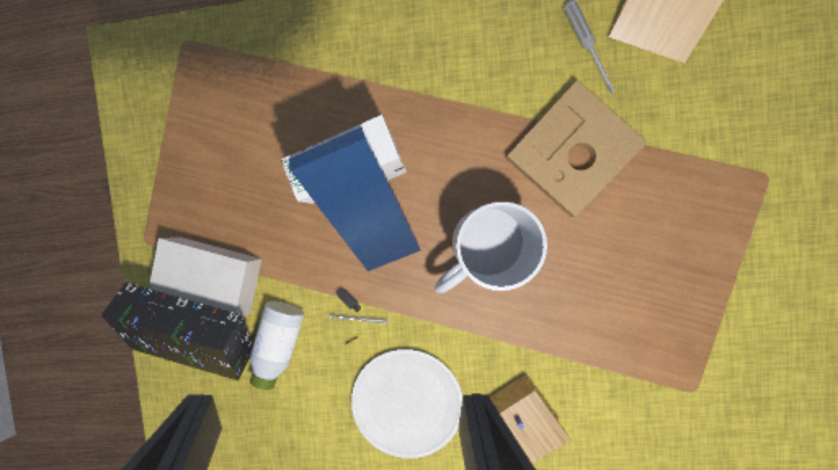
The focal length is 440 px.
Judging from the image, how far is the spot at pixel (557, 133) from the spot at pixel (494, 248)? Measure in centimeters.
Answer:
14.1
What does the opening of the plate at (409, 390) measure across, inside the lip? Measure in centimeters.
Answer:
12.4
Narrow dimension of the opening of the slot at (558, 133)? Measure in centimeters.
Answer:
2.4
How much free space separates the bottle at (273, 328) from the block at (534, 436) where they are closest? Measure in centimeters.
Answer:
23.6
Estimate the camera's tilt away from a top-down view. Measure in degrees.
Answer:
2
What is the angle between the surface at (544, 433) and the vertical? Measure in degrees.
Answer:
90
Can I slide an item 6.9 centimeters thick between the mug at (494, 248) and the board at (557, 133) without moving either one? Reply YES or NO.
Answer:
NO
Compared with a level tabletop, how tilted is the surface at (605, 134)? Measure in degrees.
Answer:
0
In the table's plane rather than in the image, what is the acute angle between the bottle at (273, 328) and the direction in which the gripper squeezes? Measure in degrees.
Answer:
72
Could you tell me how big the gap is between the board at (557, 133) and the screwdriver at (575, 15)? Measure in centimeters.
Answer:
1.7
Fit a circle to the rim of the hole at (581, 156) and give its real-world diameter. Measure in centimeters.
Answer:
2.9
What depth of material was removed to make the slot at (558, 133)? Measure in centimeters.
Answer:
0.5
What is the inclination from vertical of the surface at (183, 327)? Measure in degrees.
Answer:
48
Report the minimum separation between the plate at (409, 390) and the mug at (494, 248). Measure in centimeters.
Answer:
8.7
